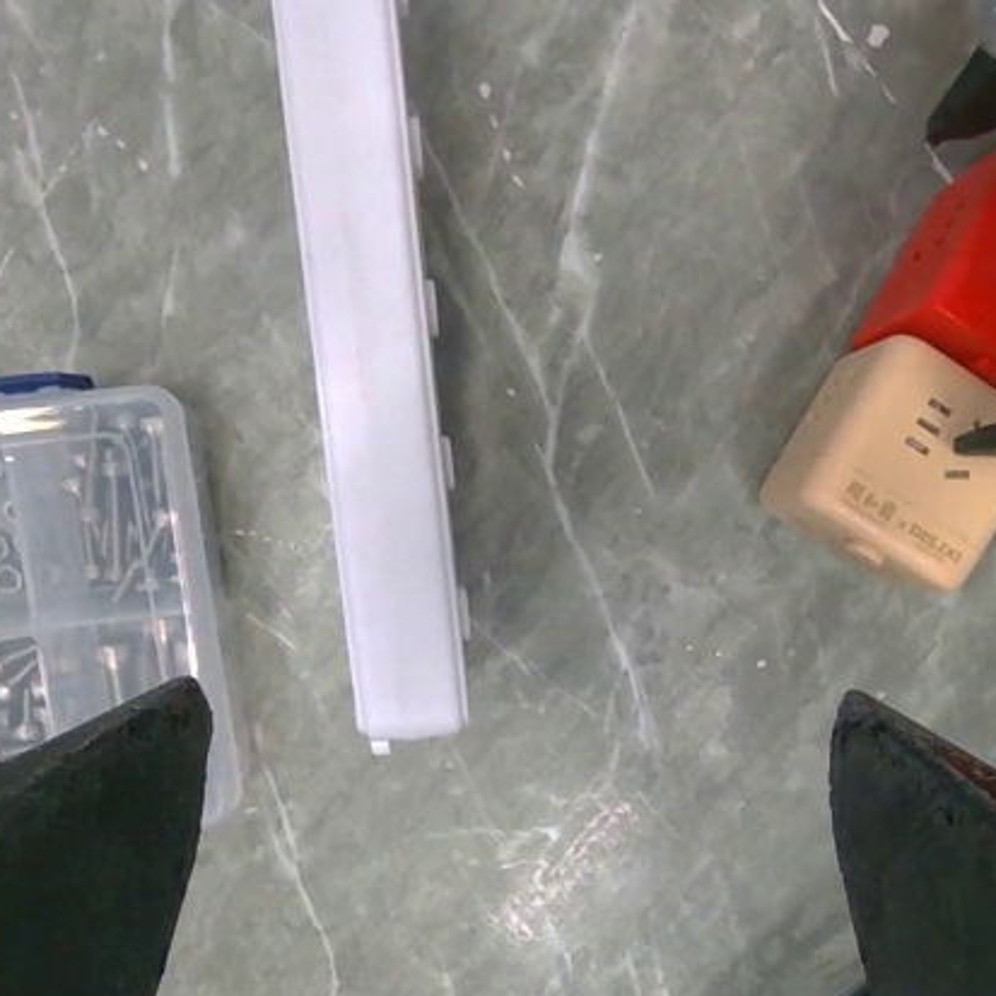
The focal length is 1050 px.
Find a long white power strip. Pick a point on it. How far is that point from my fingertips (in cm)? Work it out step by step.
Where the fingertips would meet: at (518, 707), depth ≈ 14.9 cm
Long white power strip: at (355, 133), depth ≈ 25.7 cm
Ahead = object depth - fingertip depth = 25.7 - 14.9 = 10.8 cm
Right of the fingertips ≈ -4.5 cm
Down from the fingertips ≈ -12.9 cm
Straight-line distance = √(ahead² + right² + down²) = √(10.8² + (-4.5)² + (-12.9)²) = 17.4 cm
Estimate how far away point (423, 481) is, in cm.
26.9
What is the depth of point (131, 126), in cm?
32.9
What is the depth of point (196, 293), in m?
0.337
